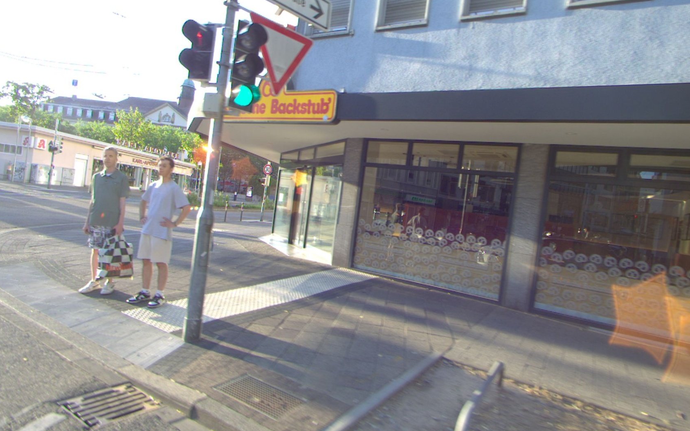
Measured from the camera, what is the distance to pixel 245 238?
12.1 metres

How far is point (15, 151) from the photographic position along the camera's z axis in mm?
30918

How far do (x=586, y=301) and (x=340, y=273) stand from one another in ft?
14.0

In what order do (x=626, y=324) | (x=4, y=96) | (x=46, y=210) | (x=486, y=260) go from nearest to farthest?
(x=626, y=324) → (x=486, y=260) → (x=46, y=210) → (x=4, y=96)

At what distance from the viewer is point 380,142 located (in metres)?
8.81

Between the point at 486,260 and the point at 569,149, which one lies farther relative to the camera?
the point at 486,260

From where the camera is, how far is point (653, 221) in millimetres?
14036

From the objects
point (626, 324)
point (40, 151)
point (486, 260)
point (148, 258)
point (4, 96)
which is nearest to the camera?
point (148, 258)

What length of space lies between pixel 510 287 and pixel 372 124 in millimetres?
3562

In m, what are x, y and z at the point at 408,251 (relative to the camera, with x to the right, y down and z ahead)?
(1.25, 0.67, 7.88)

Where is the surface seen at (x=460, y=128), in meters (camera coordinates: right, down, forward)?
(1.79, -1.30, 6.17)

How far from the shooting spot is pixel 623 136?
5.35m

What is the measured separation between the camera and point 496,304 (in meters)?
6.82

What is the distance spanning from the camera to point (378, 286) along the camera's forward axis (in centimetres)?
719

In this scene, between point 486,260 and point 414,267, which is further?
point 414,267

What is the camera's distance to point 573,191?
45.7ft

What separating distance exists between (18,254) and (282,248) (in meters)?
5.28

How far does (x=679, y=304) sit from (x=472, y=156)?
6.00 meters

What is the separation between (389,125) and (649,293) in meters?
4.65

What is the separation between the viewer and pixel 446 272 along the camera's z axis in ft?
24.5

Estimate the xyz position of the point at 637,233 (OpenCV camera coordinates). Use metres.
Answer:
(10.65, 0.64, 14.30)

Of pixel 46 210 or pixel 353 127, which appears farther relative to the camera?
pixel 46 210

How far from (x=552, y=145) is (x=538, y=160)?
31 centimetres
